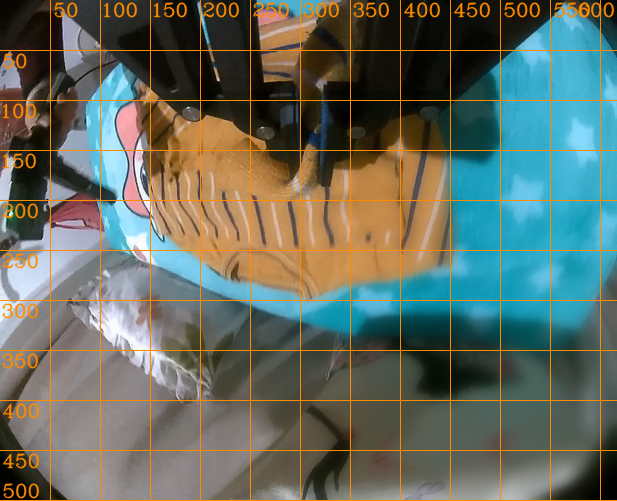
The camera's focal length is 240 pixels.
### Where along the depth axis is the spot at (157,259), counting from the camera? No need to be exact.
About 463 mm

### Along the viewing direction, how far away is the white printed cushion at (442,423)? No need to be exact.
About 128 mm

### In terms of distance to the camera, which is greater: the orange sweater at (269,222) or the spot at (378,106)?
The orange sweater at (269,222)

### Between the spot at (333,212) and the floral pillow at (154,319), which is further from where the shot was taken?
The floral pillow at (154,319)

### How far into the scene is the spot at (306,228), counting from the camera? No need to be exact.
About 253 mm

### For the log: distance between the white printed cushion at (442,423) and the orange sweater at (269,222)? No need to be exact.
About 268 mm

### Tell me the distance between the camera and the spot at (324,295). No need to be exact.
About 317 mm

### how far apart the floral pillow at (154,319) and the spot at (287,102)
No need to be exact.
About 404 mm

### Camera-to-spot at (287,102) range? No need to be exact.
About 66 mm

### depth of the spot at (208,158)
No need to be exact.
About 248 mm

